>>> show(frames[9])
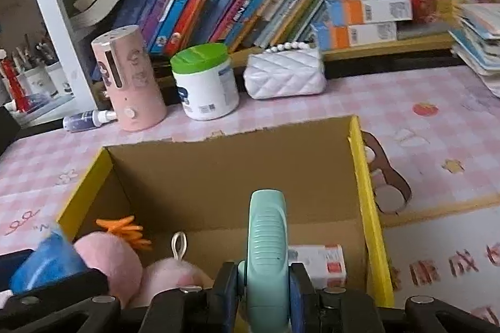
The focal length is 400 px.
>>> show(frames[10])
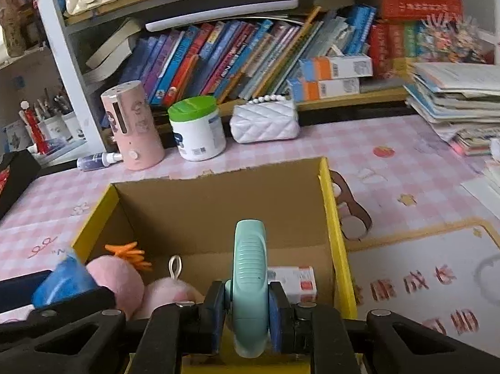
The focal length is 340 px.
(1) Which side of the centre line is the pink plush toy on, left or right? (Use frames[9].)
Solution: Left
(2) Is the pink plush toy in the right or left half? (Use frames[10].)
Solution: Left
